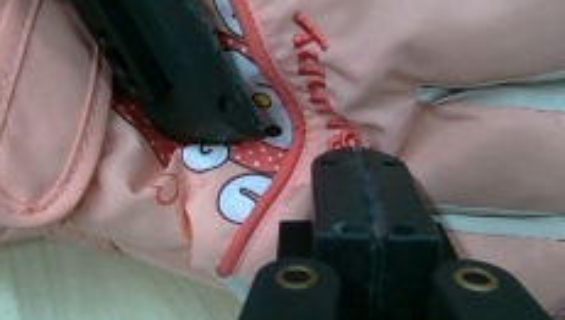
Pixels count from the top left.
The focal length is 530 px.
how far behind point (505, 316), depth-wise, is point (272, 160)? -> 6.1 cm
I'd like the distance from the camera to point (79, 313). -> 14.1 cm
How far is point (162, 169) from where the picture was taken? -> 13.2 cm
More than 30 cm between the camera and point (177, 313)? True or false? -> False
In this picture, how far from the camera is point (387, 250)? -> 7.4 cm
